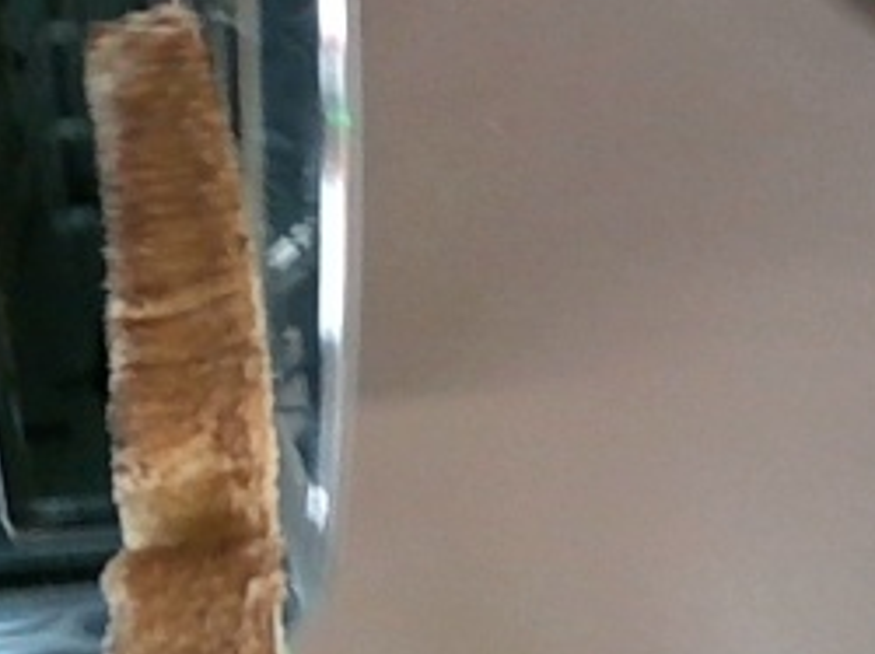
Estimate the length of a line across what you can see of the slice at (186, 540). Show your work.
True size ≈ 1.4 cm
Edge pixels: (122, 543), (280, 537)
Size in the image = sqrt((280 - 122)^2 + (543 - 537)^2) = 158 px
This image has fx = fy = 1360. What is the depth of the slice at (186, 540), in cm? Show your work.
Distance = focal length * true size / size in the image = 1360 * 1.4 / 158 = 12.1 cm
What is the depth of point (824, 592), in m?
0.554
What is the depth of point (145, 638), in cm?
11.9
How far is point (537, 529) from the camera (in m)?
0.521
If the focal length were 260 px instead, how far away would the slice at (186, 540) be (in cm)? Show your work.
Distance = focal length * true size / size in the image = 260 * 1.4 / 158 = 2.3 cm
